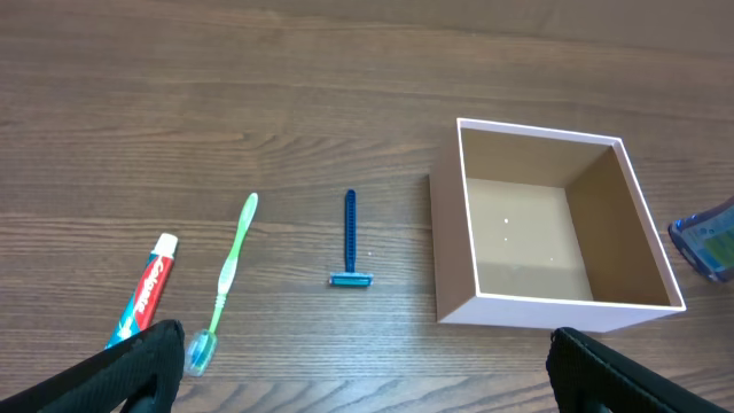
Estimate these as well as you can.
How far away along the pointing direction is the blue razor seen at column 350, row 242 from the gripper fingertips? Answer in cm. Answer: 27.5cm.
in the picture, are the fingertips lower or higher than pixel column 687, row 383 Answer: Higher.
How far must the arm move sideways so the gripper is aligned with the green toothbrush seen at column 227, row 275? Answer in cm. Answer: 14.0cm to the left.
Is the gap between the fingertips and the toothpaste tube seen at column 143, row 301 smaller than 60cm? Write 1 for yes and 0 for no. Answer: 1
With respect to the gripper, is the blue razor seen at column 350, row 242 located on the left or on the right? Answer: Left.
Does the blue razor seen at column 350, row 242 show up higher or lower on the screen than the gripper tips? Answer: Higher.
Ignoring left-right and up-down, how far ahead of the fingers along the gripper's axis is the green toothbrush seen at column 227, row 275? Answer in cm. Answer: 23.1cm.
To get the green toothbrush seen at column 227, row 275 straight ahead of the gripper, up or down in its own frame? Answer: Down.
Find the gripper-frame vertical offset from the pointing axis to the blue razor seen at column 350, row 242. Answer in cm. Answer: 13.9cm down.
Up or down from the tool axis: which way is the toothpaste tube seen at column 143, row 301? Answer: Down.
